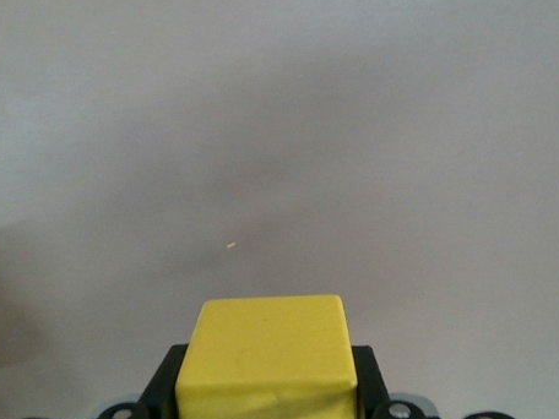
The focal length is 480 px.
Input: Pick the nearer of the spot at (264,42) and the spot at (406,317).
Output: the spot at (264,42)
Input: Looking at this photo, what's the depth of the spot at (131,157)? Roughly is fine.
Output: 500 millimeters
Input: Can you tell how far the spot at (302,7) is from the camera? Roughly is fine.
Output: 428 millimeters
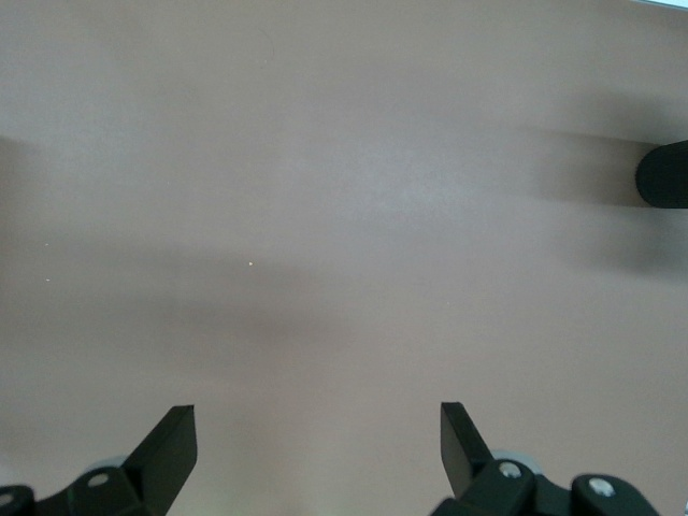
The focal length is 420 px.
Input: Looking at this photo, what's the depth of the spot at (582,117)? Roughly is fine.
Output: 621 millimeters
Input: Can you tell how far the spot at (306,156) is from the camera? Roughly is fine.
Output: 624 millimeters
